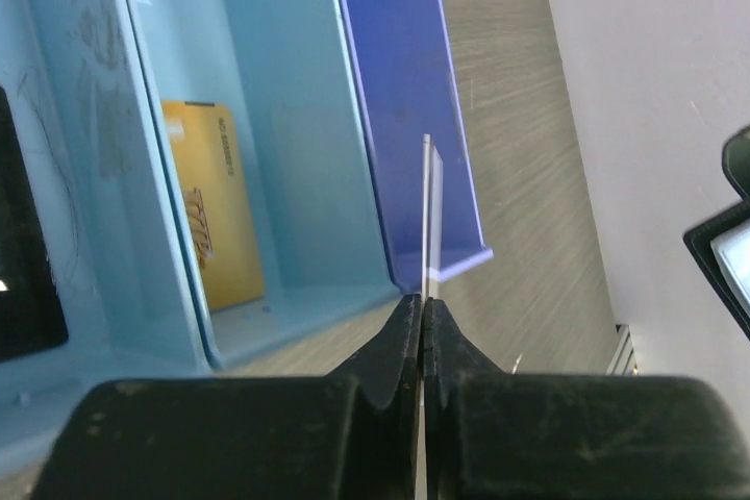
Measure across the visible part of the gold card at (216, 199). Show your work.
Real size ≈ 8.6 cm
Edges: (195, 104), (240, 303)
Apparent size = √((240 − 195)² + (303 − 104)²) = 204 px
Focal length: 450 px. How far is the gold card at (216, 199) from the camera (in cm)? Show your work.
Distance from the camera = focal length × real size / apparent size = 450 × 8.6 / 204 = 19.0 cm
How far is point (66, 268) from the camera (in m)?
0.15
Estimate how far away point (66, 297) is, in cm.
14.9
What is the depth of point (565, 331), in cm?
49.9
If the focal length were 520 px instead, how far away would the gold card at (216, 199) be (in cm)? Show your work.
Distance from the camera = focal length × real size / apparent size = 520 × 8.6 / 204 = 21.9 cm
